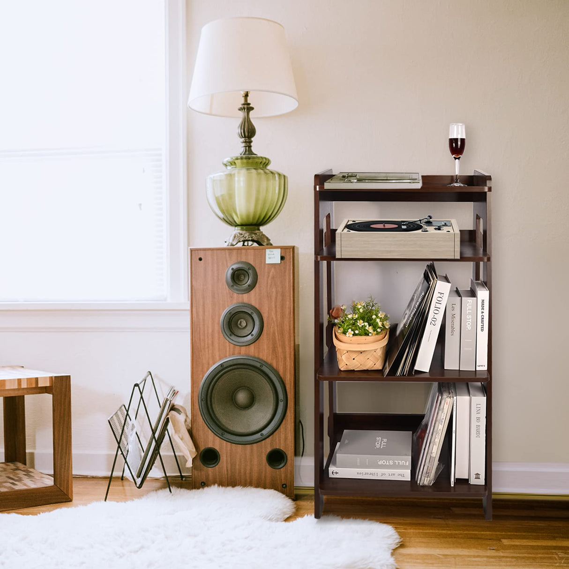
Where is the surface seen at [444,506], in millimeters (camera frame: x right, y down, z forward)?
(582, 811, 2148)

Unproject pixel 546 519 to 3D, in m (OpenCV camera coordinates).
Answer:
(0.91, 0.81, 2.04)

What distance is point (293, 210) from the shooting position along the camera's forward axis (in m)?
2.35

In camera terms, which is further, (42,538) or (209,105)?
(209,105)

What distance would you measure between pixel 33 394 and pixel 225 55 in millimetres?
1449

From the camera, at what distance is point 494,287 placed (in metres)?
2.28

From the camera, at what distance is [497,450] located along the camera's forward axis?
7.54ft

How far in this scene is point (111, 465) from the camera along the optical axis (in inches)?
95.7

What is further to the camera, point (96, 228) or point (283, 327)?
point (96, 228)

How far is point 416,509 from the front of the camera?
212 centimetres

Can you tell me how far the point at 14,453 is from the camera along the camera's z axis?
2455 mm

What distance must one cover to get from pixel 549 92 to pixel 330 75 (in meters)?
0.83

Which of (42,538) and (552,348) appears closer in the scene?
(42,538)

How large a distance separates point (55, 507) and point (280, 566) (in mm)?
956

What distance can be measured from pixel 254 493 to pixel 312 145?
1325 mm

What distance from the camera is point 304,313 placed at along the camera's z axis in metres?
2.36

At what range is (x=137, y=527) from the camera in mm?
1860

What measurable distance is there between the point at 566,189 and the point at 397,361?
3.16ft

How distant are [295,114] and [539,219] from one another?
1023 millimetres

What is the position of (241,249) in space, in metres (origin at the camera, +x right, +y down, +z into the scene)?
(-0.15, -0.12, 2.06)

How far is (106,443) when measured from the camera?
246cm
